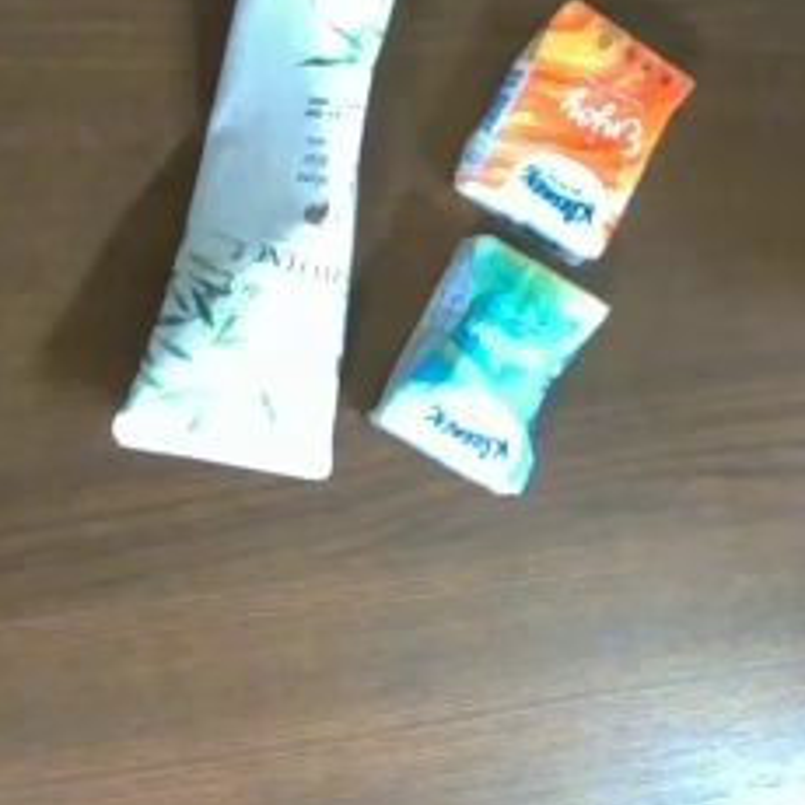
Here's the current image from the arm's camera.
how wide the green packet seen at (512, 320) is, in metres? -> Around 0.045 m across.
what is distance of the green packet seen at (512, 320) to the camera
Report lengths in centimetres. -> The depth is 36.6 cm.
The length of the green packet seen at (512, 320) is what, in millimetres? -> Maybe 70 mm.
